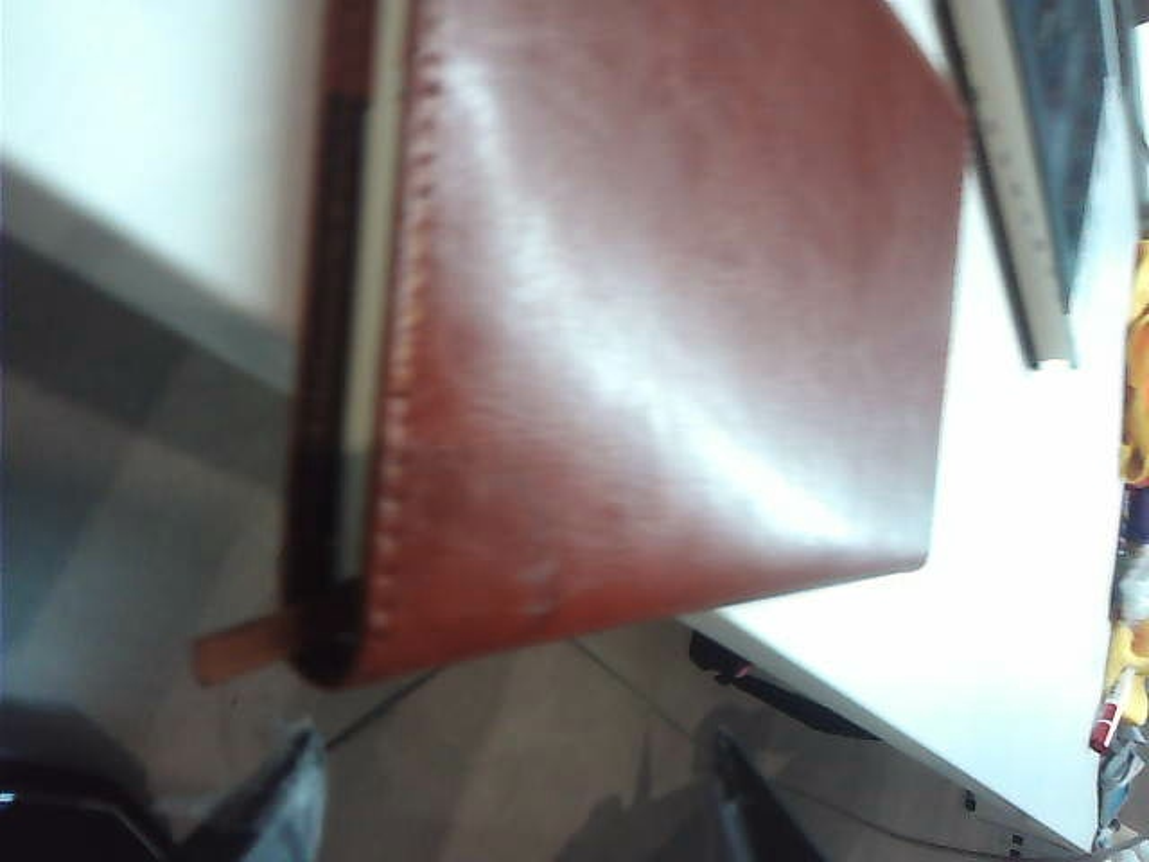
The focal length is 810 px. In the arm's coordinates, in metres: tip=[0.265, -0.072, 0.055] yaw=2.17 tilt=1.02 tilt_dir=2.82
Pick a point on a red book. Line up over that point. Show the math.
Red book: pixel (663, 325)
Where the gripper would land: (441, 737)
Gap right in the picture ≈ 0.042 m
Gap up in the picture ≈ 0.058 m
Picture right, in the arm's axes = (cos(yaw), sin(yaw)) = (cos(2.17), sin(2.17)) = (-0.564, 0.826)
Picture up, in the arm's axes = (-sin(yaw), cos(yaw)) = (-0.826, -0.564)
Move = gap right × picture right + gap up × picture up = 0.042 × (-0.564, 0.826) + 0.058 × (-0.826, -0.564) = (-0.072, 0.002) m
New position = tip + move = (0.265, -0.072) + (-0.072, 0.002) = (0.193, -0.070) m
Distance to move = √((-0.072)² + 0.002²) = 0.072 m
Lined up before moving (within 0.02 m)? 0.072 ≥ 0.02, so no
